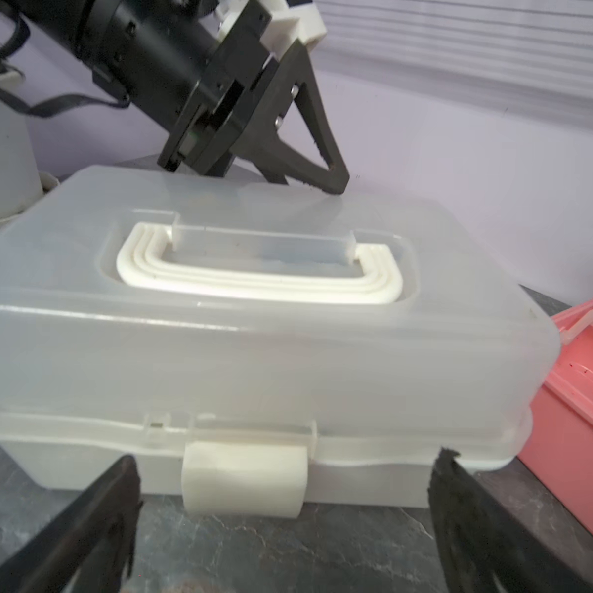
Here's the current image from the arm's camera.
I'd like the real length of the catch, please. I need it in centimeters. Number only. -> 5.4
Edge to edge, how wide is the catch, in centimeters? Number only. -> 3.3
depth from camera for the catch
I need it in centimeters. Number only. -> 14.2
